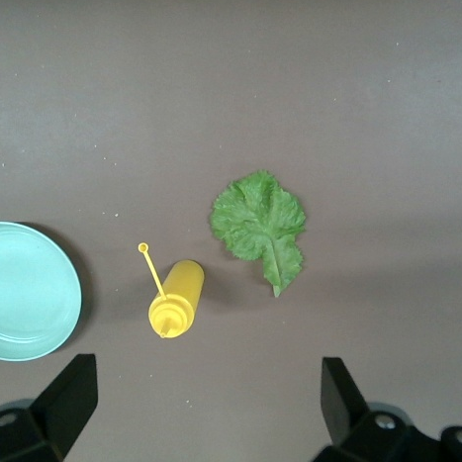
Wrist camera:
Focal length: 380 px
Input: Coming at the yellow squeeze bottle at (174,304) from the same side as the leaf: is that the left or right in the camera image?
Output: right
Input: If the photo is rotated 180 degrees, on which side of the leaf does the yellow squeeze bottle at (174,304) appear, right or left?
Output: right
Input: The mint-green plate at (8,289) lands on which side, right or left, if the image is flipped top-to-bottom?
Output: left
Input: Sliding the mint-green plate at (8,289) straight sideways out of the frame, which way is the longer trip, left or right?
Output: right
